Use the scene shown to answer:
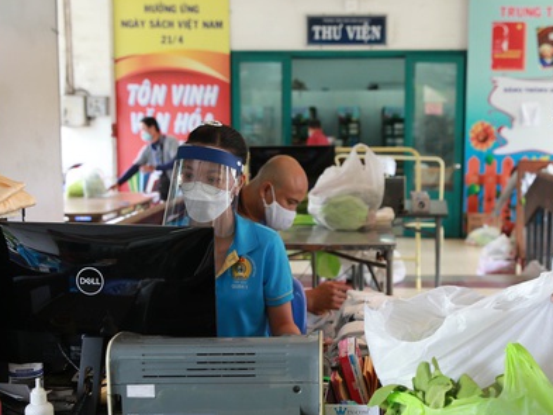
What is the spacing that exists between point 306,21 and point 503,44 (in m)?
2.49

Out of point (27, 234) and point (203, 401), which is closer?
point (203, 401)

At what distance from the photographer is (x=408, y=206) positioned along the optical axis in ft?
18.4

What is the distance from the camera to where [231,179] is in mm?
2136

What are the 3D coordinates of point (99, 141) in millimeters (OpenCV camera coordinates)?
(-2238, -835, 10547)

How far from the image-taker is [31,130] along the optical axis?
3925 millimetres

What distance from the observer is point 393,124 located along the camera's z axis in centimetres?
1057

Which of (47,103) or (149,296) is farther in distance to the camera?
(47,103)

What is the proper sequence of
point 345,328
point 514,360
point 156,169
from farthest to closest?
point 156,169 → point 345,328 → point 514,360

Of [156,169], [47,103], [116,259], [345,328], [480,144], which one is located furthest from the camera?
[480,144]

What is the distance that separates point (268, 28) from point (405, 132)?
2188 mm

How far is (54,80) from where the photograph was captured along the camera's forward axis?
4.14 meters

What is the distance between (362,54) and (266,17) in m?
1.29

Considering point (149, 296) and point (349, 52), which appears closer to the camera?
point (149, 296)

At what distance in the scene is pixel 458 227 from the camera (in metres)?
10.3

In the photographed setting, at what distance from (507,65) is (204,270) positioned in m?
8.98

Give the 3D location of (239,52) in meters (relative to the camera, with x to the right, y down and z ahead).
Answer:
(-0.45, -1.96, 10.40)

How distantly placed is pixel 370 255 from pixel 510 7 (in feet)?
18.1

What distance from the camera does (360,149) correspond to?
4958 millimetres

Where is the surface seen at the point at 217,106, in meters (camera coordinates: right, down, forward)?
(-0.74, -1.29, 10.45)

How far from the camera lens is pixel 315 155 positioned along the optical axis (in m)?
4.94

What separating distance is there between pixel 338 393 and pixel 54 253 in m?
0.64

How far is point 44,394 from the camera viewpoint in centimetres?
161
